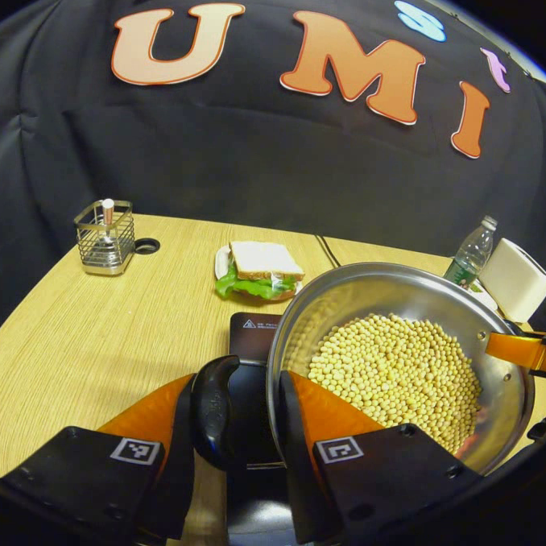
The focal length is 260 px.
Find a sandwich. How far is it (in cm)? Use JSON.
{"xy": [264, 272], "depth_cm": 36.7}
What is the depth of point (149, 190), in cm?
59.6
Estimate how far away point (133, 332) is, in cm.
29.5
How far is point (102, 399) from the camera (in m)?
0.20
